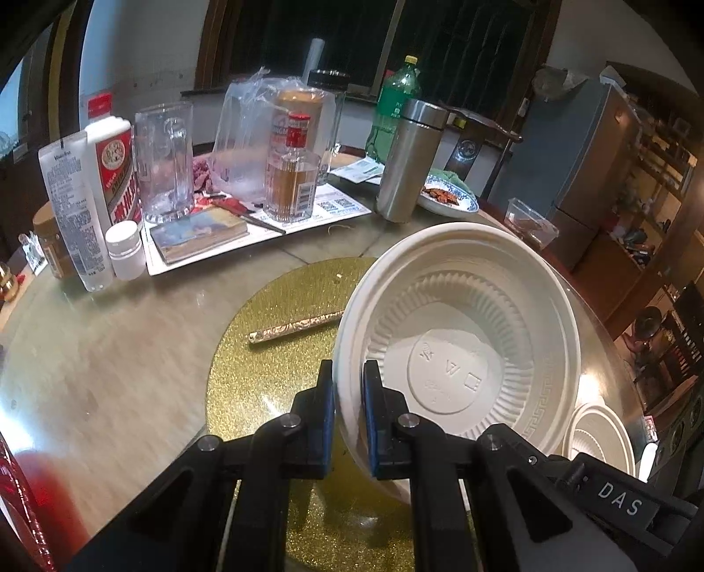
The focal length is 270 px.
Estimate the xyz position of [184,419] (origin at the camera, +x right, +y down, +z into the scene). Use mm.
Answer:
(-125, 92, 163)

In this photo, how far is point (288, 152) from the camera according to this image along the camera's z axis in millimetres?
271

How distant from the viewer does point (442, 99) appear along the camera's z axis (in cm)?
124.1

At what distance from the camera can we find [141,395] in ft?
0.528

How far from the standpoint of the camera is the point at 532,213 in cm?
56.2

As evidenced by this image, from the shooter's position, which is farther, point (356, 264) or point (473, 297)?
point (356, 264)

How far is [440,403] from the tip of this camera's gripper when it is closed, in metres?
0.061

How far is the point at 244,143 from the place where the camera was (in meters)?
0.267

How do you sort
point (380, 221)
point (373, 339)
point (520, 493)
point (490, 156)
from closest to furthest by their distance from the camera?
point (520, 493) < point (373, 339) < point (380, 221) < point (490, 156)

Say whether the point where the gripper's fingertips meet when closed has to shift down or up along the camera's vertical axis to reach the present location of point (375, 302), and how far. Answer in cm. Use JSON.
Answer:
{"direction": "up", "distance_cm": 3.3}

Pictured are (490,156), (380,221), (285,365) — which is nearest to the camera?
(285,365)

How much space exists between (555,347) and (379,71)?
4.871 feet

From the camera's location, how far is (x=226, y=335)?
0.202 m

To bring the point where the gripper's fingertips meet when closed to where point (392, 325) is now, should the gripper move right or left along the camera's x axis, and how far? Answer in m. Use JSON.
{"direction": "right", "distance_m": 0.024}

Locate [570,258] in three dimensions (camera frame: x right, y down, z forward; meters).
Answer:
(1.382, -0.241, 1.256)

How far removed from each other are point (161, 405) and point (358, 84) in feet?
4.945

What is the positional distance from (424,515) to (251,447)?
50 millimetres

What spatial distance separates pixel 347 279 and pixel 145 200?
26.7 cm

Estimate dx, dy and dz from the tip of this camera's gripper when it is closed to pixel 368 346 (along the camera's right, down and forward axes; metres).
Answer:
(0.010, -0.010, 0.006)

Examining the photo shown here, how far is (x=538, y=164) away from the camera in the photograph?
1068 mm

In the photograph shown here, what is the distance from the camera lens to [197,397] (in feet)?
0.584

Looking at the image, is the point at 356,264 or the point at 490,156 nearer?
the point at 356,264

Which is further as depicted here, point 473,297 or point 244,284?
point 244,284

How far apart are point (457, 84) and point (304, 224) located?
1635 mm

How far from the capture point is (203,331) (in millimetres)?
220

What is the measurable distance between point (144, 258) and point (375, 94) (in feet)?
4.631

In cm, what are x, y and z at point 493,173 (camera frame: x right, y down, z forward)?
(65.5, -56.3, 100.9)
